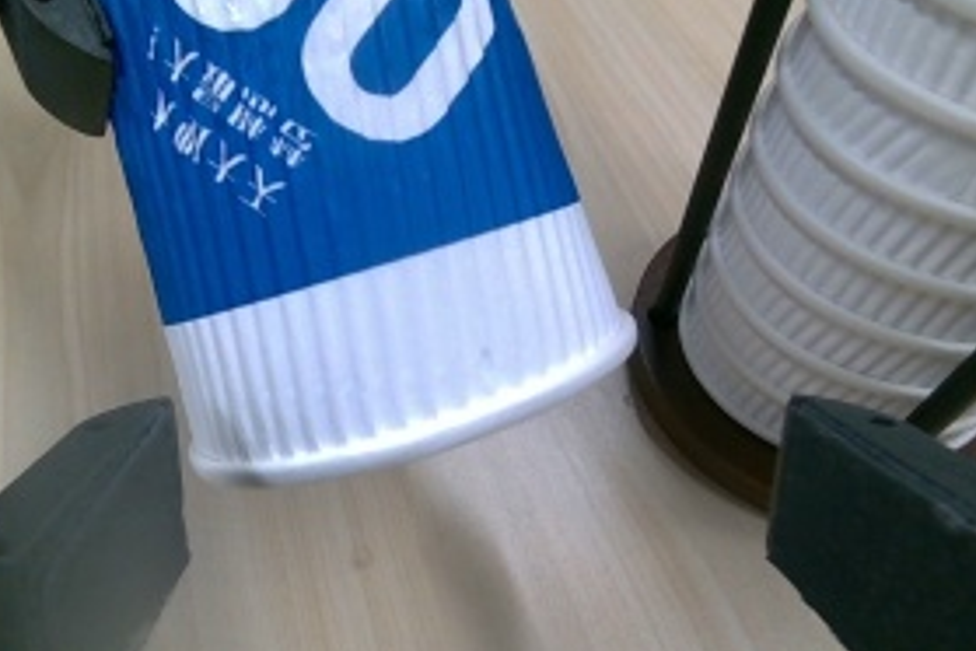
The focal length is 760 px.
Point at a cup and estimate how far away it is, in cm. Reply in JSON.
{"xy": [386, 295], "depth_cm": 9.3}
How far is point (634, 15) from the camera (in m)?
0.311
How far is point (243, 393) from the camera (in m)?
0.100
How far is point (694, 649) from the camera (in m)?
0.174
